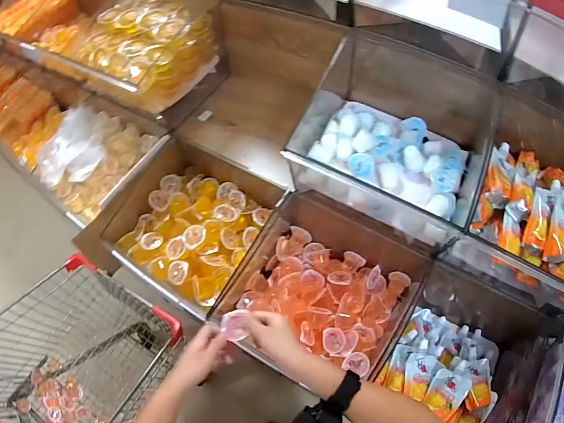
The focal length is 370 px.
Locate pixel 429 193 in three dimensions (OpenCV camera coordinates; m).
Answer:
(0.277, -0.024, 0.651)

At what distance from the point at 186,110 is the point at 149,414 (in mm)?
681

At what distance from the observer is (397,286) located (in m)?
0.723

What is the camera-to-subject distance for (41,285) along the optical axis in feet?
2.488

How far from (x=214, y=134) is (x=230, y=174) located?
0.097 metres

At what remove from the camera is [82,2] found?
94.3cm

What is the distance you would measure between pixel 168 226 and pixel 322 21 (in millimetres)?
540

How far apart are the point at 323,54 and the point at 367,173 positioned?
29.2 centimetres

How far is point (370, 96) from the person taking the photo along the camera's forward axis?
2.646 ft

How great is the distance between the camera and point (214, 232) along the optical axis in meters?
0.760

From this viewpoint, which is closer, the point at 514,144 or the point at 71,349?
the point at 514,144

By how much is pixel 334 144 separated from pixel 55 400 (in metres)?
0.987

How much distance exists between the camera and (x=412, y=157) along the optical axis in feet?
2.163

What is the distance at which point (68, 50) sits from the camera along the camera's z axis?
0.728 m

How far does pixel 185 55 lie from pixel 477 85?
64.2 cm

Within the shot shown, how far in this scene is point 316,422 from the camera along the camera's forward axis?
0.407 meters

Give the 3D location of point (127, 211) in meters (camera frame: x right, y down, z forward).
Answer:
(-0.337, 0.005, 0.762)

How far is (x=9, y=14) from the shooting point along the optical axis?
0.842 m

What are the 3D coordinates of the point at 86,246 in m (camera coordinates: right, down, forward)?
(-0.413, 0.088, 0.714)
